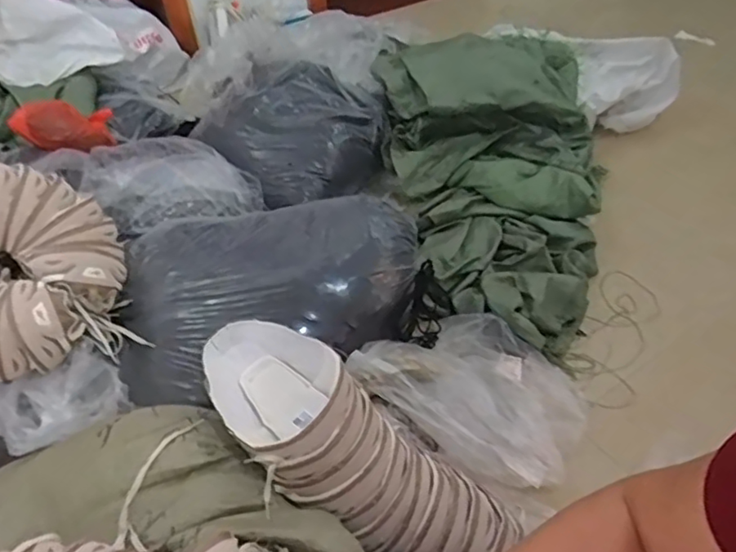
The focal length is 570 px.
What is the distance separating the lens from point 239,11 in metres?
1.864

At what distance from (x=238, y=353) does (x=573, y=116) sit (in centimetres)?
107.2

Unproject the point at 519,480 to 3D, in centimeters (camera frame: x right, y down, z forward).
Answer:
(23.3, 31.5, 88.0)

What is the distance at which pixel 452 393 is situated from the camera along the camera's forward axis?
37.13 inches

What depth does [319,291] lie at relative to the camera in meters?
1.009

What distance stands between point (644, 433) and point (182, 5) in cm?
178.2

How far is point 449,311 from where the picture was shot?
1167 millimetres

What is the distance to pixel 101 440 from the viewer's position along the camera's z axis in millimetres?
777

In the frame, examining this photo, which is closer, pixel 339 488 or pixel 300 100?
pixel 339 488

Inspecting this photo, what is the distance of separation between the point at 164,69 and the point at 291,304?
1.255 m

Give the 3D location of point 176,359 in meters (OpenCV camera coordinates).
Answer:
(-0.322, 0.140, 0.968)

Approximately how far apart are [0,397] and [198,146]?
2.195ft

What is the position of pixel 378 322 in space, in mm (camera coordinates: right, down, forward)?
(20, 86, 1045)

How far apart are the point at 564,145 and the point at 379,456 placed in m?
0.996

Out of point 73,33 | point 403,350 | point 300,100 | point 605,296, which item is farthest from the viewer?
point 73,33

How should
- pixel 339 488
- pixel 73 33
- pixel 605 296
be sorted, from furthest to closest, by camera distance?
1. pixel 73 33
2. pixel 605 296
3. pixel 339 488

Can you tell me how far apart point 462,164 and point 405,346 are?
24.03 inches

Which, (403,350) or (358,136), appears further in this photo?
(358,136)

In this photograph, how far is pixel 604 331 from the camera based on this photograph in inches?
45.77

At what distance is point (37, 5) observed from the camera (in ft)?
5.186

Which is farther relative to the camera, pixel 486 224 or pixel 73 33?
pixel 73 33

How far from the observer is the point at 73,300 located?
38.83 inches

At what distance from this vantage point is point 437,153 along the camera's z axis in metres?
1.447
